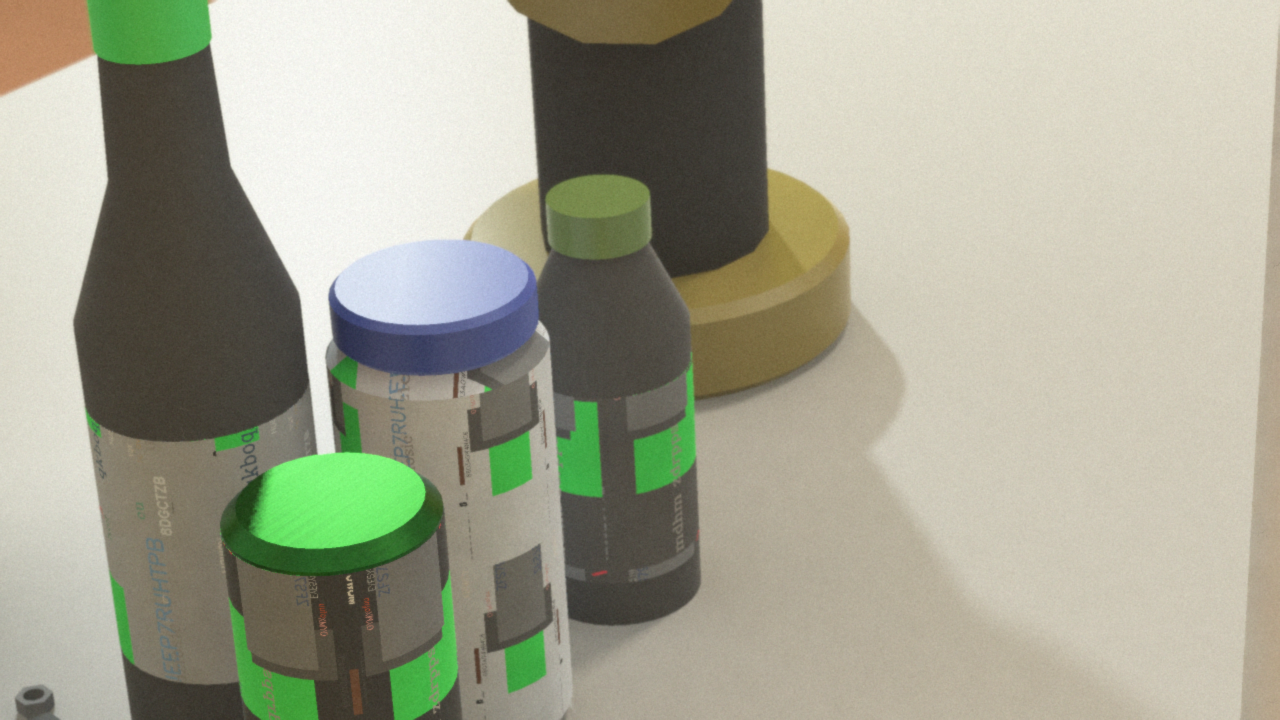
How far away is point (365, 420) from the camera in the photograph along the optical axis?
0.80 metres

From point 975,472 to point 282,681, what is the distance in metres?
0.33

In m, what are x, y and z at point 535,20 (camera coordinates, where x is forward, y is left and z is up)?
(0.981, 0.034, 0.110)

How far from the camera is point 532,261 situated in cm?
105.6

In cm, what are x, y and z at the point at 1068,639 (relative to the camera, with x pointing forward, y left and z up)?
(89.1, -12.6, -8.2)

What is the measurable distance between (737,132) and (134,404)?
31.0 cm

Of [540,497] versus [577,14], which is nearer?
[540,497]

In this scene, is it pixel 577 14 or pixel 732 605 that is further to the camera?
pixel 577 14

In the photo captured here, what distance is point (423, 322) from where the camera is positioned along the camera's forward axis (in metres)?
0.79

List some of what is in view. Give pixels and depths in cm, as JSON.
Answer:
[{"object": "jar", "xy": [479, 434], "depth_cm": 79.7}]

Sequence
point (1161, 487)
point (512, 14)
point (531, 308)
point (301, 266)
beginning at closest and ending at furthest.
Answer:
point (531, 308)
point (1161, 487)
point (301, 266)
point (512, 14)

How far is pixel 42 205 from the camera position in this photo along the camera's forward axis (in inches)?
47.37

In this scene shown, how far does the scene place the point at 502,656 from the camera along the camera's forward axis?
830mm

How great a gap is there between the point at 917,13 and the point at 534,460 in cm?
58.2

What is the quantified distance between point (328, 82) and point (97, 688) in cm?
46.7

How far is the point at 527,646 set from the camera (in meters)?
0.83

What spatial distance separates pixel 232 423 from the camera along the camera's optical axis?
78.5 cm

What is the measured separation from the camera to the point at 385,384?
2.604 ft
